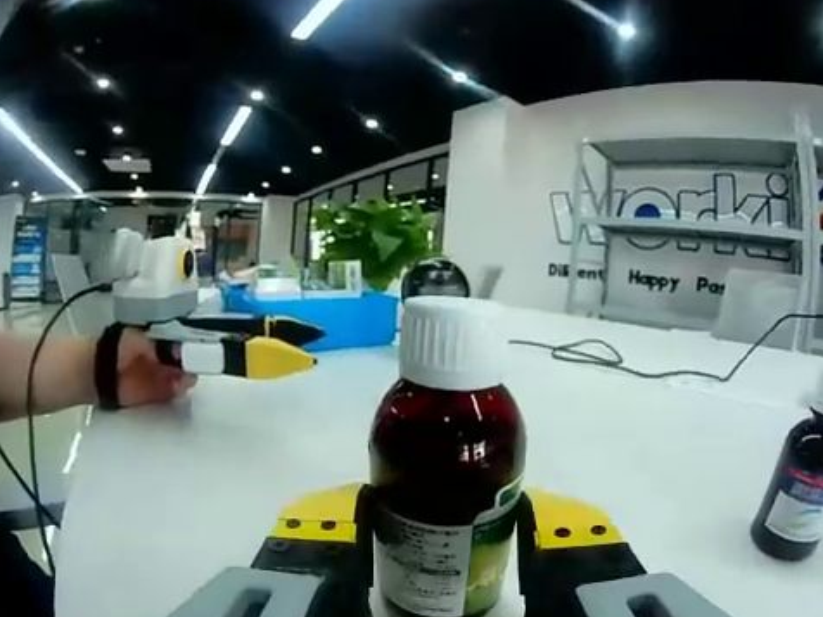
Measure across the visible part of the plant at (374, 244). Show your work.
Real span ~ 24.8 cm
Edge pixels: (323, 247), (429, 241)
Span in the image = sqrt((429 - 323)**2 + (247 - 241)**2) = 106 px
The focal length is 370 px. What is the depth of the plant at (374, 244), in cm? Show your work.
Distance = focal length * real span / span in the image = 370 * 24.8 / 106 = 86.6 cm
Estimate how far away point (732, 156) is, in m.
1.732
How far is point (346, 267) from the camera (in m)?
0.578
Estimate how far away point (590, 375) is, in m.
0.467
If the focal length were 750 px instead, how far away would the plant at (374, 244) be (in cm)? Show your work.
Distance = focal length * real span / span in the image = 750 * 24.8 / 106 = 175.5 cm
